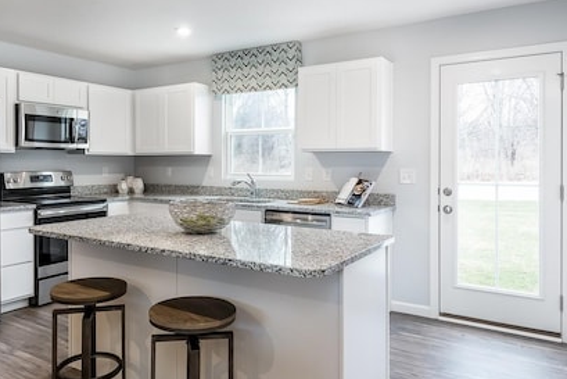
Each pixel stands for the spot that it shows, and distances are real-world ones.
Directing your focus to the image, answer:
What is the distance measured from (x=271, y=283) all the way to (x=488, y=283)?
247cm

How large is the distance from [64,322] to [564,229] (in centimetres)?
383

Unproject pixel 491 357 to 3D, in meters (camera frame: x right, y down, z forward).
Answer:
(1.35, 1.10, 3.26)

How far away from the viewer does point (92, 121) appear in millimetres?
4792

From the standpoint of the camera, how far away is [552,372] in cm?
307

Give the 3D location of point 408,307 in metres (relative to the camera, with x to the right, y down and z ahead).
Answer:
(1.05, 1.00, 4.14)

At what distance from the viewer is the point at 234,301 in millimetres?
2150

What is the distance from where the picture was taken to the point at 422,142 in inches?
158

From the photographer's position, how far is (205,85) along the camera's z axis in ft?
16.7

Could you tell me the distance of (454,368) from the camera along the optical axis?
3062 mm

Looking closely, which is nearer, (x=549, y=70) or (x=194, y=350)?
(x=194, y=350)

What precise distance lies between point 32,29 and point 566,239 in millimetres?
4599

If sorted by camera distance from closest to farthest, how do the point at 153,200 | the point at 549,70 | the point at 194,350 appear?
the point at 194,350, the point at 549,70, the point at 153,200

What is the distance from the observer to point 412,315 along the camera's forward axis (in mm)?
4100

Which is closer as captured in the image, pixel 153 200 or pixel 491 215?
pixel 491 215

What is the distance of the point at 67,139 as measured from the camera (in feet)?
14.4

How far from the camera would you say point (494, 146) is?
3751 mm

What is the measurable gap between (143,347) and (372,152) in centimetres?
259

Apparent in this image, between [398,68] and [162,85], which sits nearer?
[398,68]

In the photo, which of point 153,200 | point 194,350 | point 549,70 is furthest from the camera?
point 153,200

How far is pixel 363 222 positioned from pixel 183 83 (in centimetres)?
270

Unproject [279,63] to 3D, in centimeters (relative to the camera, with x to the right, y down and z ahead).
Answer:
(-5, -126, 455)

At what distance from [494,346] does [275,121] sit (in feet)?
9.03
